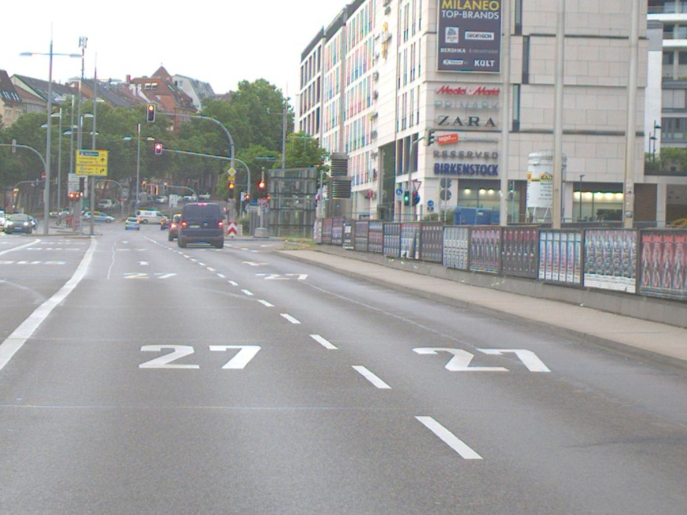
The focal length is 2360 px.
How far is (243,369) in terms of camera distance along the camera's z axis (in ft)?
73.5

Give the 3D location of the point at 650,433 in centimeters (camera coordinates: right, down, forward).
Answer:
(212, 121, 1648)

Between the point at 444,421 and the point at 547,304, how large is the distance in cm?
1860

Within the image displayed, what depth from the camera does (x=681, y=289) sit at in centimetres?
3106

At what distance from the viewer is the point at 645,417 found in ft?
58.7

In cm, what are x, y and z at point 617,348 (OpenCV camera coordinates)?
(312, 103, 2706)

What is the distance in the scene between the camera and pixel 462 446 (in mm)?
15492

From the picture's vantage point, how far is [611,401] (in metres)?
19.4

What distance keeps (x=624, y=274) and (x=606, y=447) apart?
19.4 m

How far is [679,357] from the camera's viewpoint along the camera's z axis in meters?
24.3

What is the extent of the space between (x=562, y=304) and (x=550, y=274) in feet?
19.1

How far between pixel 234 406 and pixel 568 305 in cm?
1741

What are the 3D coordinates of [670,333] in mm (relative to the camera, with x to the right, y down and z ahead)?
(3771, 874, 27404)

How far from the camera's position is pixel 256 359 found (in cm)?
2404

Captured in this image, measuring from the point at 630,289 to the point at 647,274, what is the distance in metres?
1.44

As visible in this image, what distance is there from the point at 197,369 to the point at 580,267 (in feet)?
55.8

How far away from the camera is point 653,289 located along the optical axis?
32926 mm

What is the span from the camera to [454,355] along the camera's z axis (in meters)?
25.1
